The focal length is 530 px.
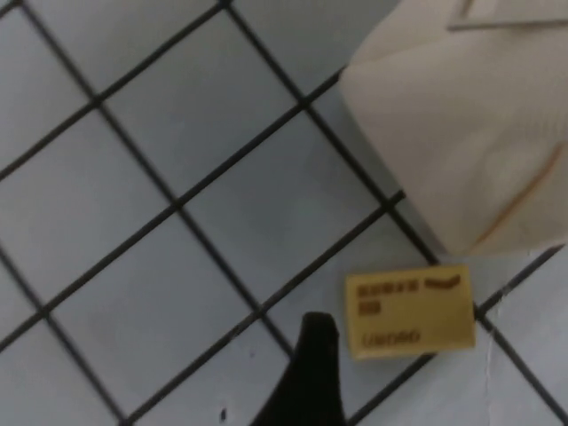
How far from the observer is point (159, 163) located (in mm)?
188

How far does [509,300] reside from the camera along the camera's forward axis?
0.590 ft

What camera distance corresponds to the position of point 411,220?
182 millimetres

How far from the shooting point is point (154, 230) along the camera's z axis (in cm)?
18.6

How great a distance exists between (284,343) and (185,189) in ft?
0.207

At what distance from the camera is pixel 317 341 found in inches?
3.80

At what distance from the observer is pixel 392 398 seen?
178 millimetres

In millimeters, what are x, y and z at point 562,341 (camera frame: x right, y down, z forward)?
(93, 40, 178)

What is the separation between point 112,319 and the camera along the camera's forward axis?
183 mm

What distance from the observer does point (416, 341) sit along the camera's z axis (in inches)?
6.85

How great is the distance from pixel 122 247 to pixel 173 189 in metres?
0.027

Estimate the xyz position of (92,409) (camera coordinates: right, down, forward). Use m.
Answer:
(-0.063, 0.063, 0.180)

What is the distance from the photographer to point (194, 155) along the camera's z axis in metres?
0.188

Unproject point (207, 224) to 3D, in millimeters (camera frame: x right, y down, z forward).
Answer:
(-25, 2, 185)

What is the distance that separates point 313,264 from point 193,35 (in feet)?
0.302

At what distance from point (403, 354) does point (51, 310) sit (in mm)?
119

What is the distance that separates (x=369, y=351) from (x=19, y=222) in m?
0.127

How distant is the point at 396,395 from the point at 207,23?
144 millimetres
